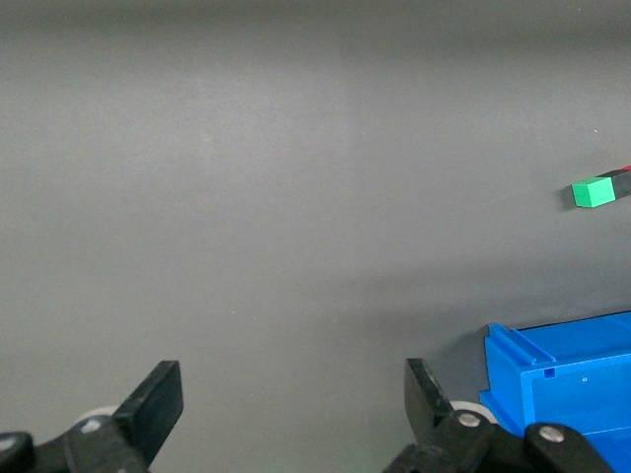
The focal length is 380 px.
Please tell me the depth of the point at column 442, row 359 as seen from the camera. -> 61.9 centimetres
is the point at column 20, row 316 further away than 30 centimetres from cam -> yes
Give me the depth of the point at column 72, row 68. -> 54.7 centimetres
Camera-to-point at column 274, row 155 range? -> 56.9 centimetres
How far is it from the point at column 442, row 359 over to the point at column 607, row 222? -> 33.5 centimetres
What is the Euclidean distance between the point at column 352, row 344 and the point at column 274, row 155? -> 32.1 centimetres
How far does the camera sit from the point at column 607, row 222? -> 58.9 centimetres
